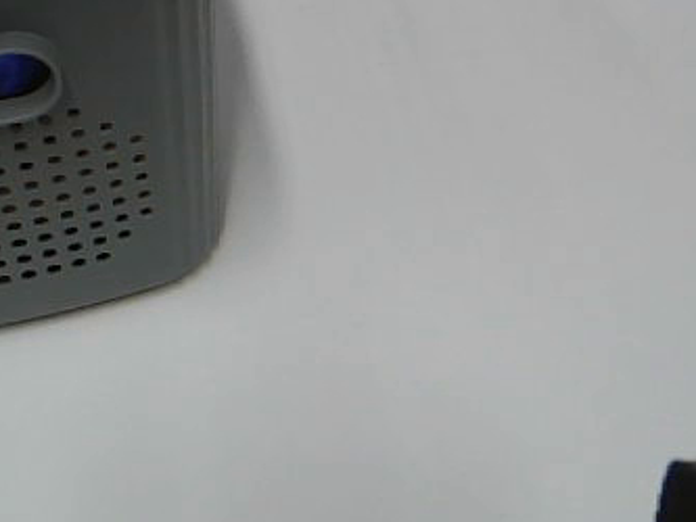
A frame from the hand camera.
Is it the spot at pixel x=360, y=445 or the spot at pixel x=141, y=42 that's farther from the camera? spot at pixel x=360, y=445
Nearer to camera: the spot at pixel x=692, y=475, or the spot at pixel x=521, y=452? spot at pixel x=692, y=475
what is distance of the spot at pixel x=212, y=245 to the camera
I need it in cm. Leave out the unit. 46.8
Let me know the depth of the spot at pixel x=245, y=228. I need it in cm. Leave out the unit. 48.2
What's the camera depth reading for the spot at pixel x=318, y=447? I need it in cm. Leave out the unit. 40.9
